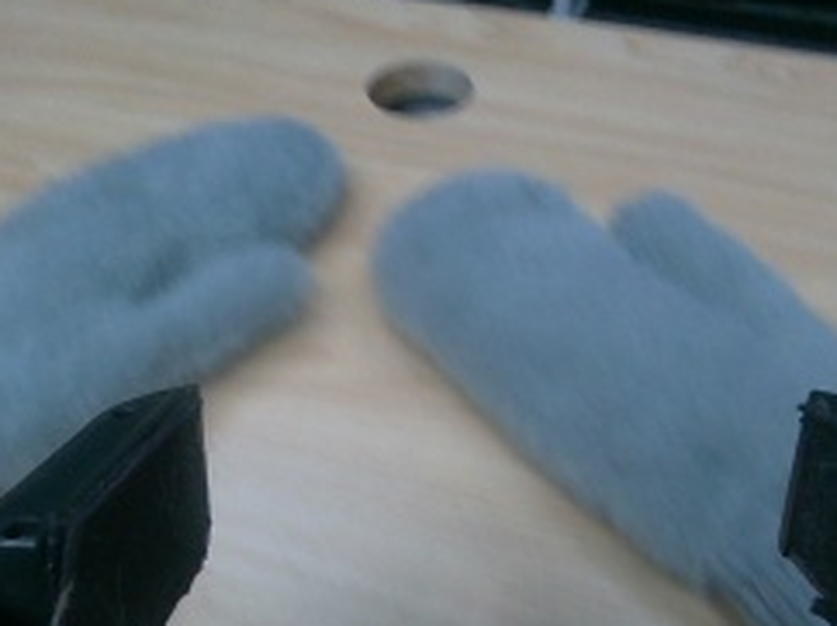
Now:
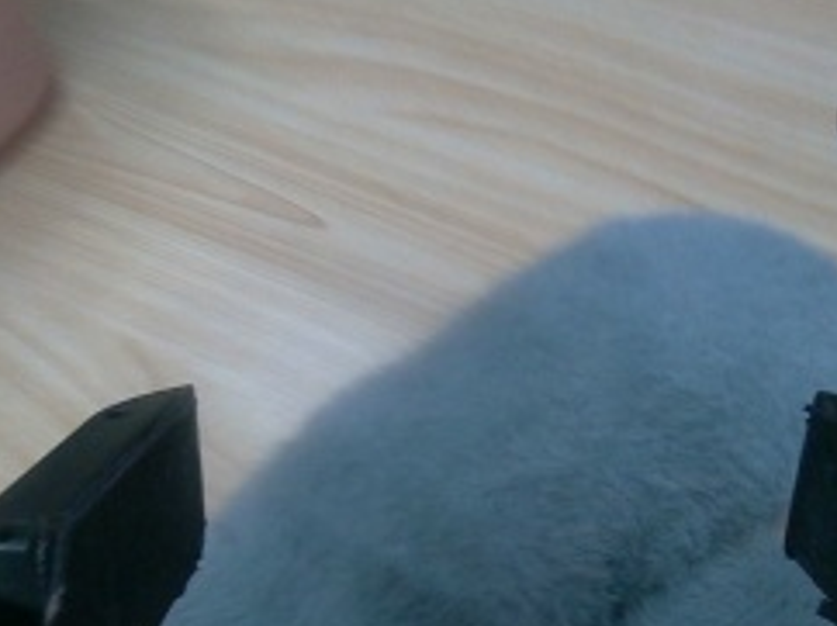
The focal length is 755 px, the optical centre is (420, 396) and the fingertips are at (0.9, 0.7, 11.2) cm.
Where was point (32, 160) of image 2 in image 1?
out of view
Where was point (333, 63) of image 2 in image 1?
[51, 81]
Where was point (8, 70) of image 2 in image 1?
out of view
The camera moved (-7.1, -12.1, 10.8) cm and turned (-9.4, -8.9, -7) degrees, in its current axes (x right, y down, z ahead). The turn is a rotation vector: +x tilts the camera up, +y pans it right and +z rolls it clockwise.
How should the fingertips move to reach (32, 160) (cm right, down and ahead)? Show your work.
Same point in image 1: out of view, so can't triangulate
Depth by eye ≈ 23.6 cm
Right of the camera = (x - centre x) · depth / focal length = (32 - 420) · 23.6 / 755 = -12.1 cm
Down from the camera = (y - centre y) · depth / focal length = (160 - 396) · 23.6 / 755 = -7.4 cm
Offset = (right, down, depth) - fingertips = (-12.1, -7.4, 23.6) - (0.9, 0.7, 11.2) = (-13.0, -8.1, 12.4) cm
Between the fingers? no
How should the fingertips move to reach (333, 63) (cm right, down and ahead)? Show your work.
Same point in image 1: (51, 81)
Lens distortion: small
With the camera's turn undone = (51, 81) rotated by (9.4, 8.9, 7) degrees = (210, -90)
Disparity in y = -90 - 63 = -153 px
Pixels from centre = -90 - 396 = -486 px
Depth = (focal length · move down - pixels from centre · move ahead) / disparity = (755 · (-12.1) - (-486) · 10.8) / (-153) = (-9135.5 - (-5248.8)) / (-153) = -3886.7 / (-153) = 25.4 cm
Right of the camera = (x - centre x) · depth / focal length = (333 - 420) · 25.4 / 755 = -2.9 cm
Down from the camera = (y - centre y) · depth / focal length = (63 - 396) · 25.4 / 755 = -11.2 cm
Offset = (right, down, depth) - fingertips = (-2.9, -11.2, 25.4) - (0.9, 0.7, 11.2) = (-3.8, -11.9, 14.2) cm
Between the fingers? no
